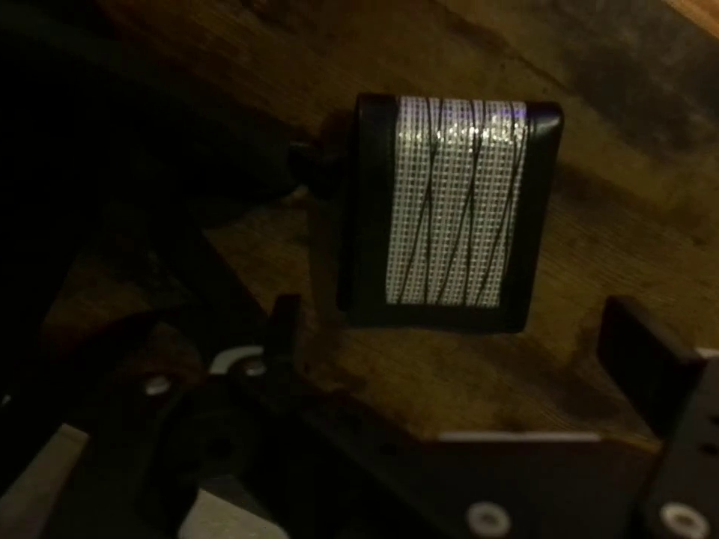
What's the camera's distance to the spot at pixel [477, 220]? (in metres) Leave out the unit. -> 0.252
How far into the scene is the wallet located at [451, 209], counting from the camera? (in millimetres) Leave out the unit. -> 248
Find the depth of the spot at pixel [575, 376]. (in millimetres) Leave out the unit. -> 307
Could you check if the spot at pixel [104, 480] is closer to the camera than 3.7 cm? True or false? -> false
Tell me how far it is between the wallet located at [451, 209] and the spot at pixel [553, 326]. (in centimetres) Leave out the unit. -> 9.9
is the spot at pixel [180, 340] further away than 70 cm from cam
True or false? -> false
